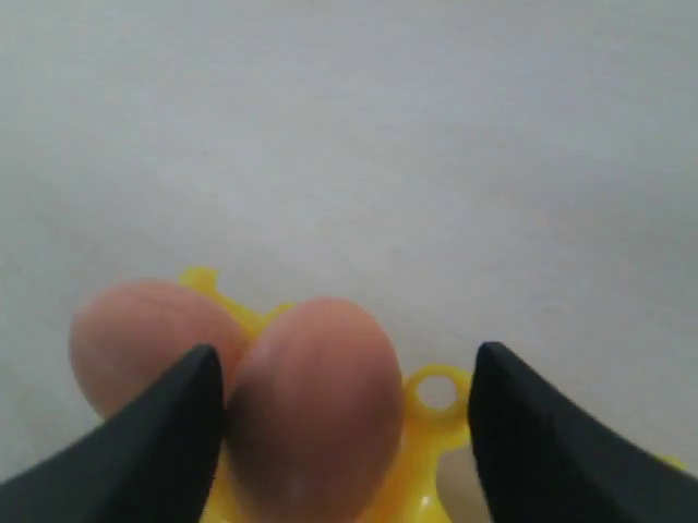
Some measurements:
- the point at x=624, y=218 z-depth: 8.0 in
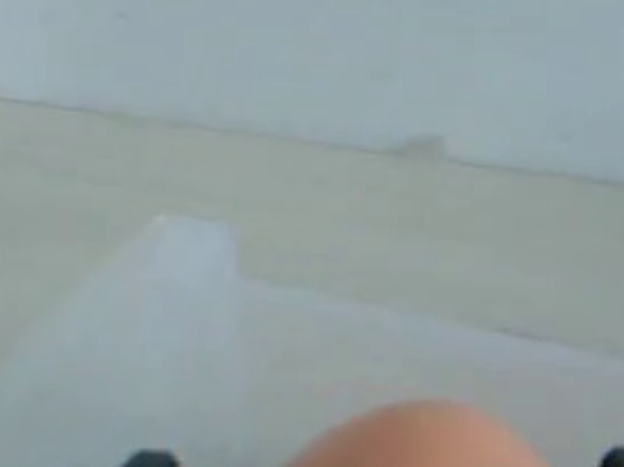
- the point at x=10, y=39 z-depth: 20.5 in
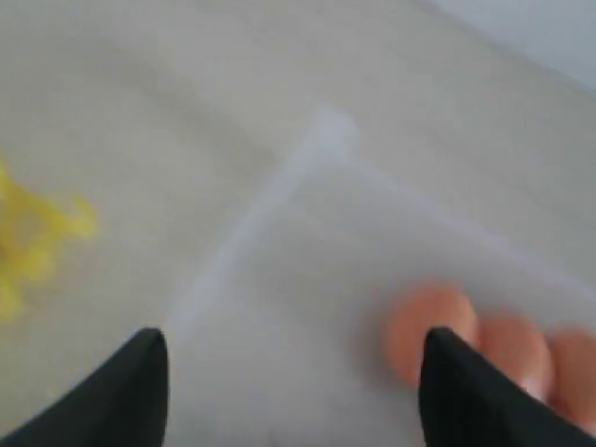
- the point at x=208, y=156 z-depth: 13.5 in
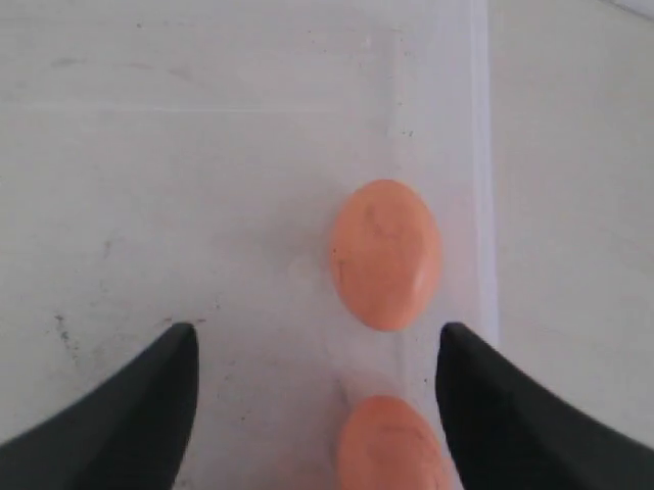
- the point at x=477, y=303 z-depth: 9.0 in
